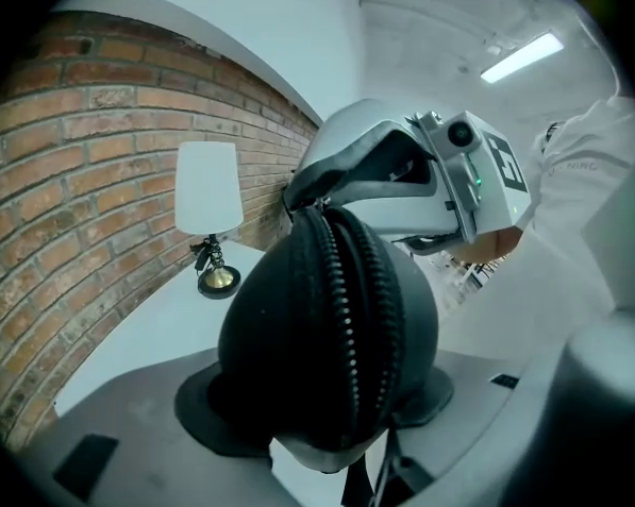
Looking at point <307, 112> and point <204, 275>, the one further back is point <307, 112>.
Between point <264, 216> and point <249, 130>, the more distant from the lens is point <264, 216>.
By my estimate, point <452, 283> is 259 cm from the camera.
The Euclidean distance from point <264, 216> to point <452, 283> measures 349 cm.
The camera is separated from point <455, 272> by 295 cm.
